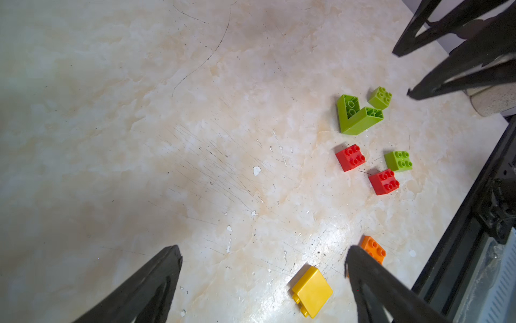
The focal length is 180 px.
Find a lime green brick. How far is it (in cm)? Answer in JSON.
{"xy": [366, 117], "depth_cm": 27.2}
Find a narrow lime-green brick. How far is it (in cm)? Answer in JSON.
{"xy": [398, 162], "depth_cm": 30.6}
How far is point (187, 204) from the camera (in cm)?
22.3
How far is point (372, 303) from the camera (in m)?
0.080
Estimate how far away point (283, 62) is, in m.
0.336
